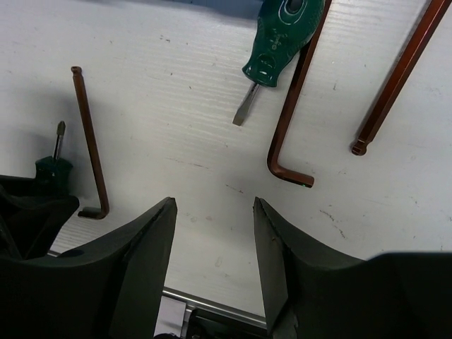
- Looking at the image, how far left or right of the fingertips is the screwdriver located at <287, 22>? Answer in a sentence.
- Measured left/right from the fingertips, the screwdriver located at <287, 22> sits 3.9 centimetres right.
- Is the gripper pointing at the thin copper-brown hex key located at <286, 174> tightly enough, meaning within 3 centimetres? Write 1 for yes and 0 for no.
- 0
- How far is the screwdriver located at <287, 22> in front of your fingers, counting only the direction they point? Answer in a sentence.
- The screwdriver located at <287, 22> lies ahead of the gripper tips, along the gripper axis, by 7.6 centimetres.
